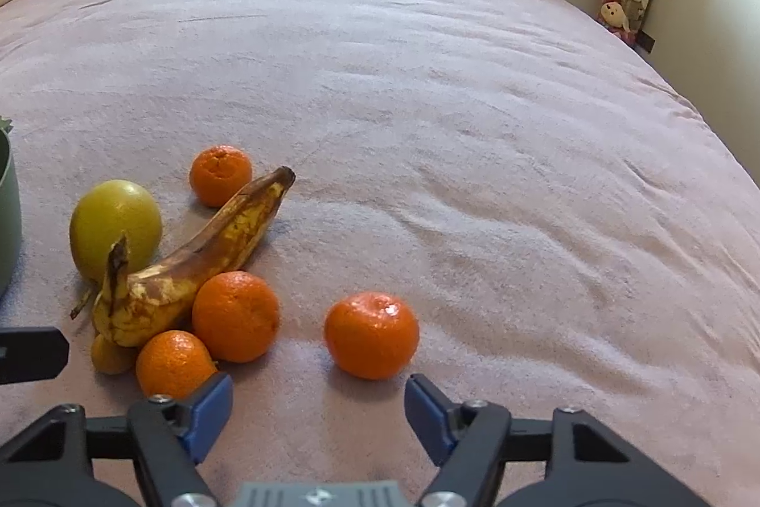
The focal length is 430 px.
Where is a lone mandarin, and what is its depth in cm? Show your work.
Pixel: (372, 336)
Opposite edges: (322, 333), (419, 338)
Size in pixels = sqrt((419 - 322)^2 + (338 - 333)^2) = 97 px
Physical size ≈ 4.9 cm
Depth = focal length * physical size / size in pixels = 430 * 4.9 / 97 = 21.7 cm
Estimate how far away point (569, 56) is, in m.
0.620
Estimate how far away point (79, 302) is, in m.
0.227
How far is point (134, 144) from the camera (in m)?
0.352
